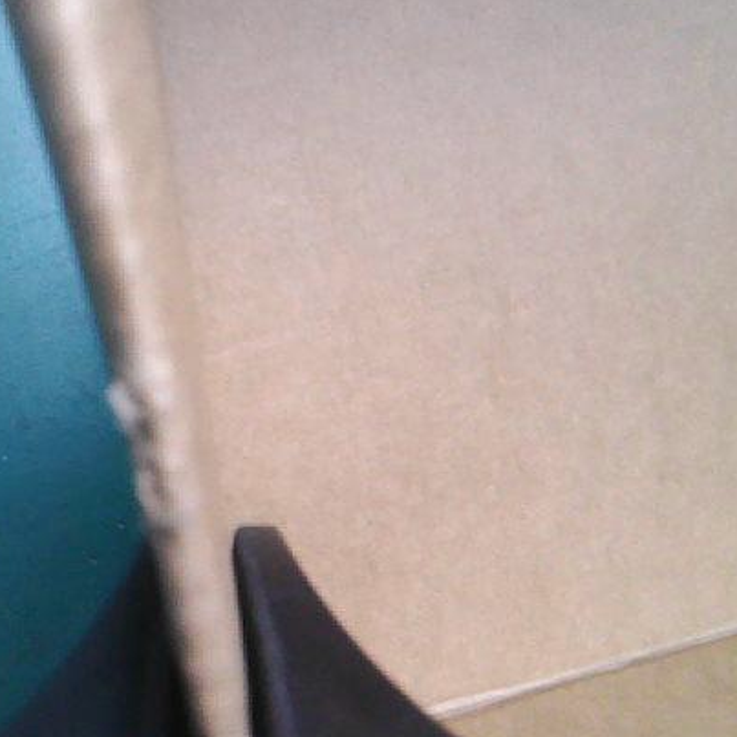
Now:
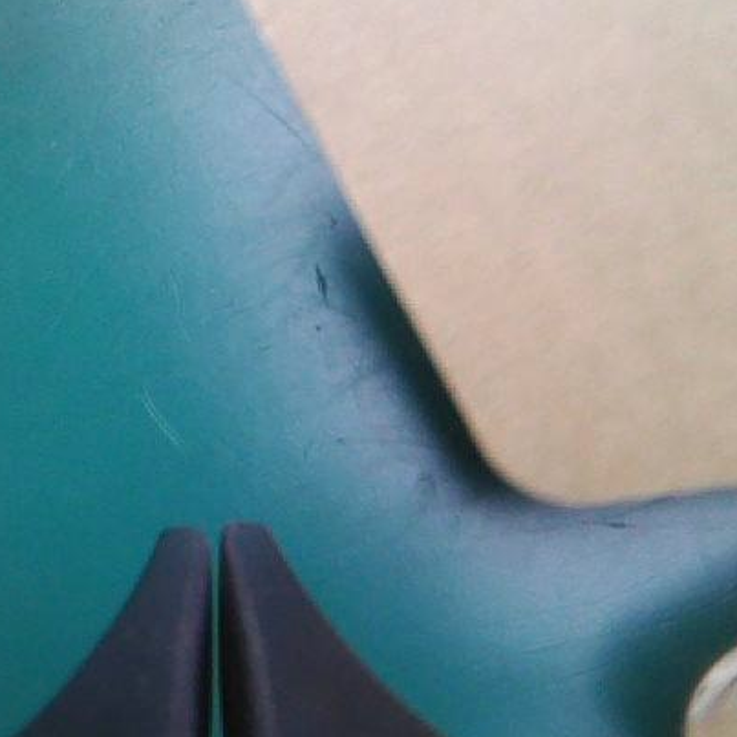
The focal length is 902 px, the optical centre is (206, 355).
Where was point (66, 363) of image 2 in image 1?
out of view
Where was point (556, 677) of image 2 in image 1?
out of view
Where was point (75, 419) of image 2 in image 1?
out of view
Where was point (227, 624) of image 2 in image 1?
on the gripper
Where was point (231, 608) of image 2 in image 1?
on the gripper
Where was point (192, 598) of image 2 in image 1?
on the gripper
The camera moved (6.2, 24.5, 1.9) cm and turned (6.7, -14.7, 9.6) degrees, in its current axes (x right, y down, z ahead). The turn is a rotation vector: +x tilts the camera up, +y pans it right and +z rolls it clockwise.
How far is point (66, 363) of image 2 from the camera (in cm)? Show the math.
In image 1: out of view, so can't triangulate
Depth ~ 23.8 cm
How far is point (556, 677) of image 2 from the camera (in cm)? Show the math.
In image 1: out of view, so can't triangulate
Depth ~ 20.5 cm
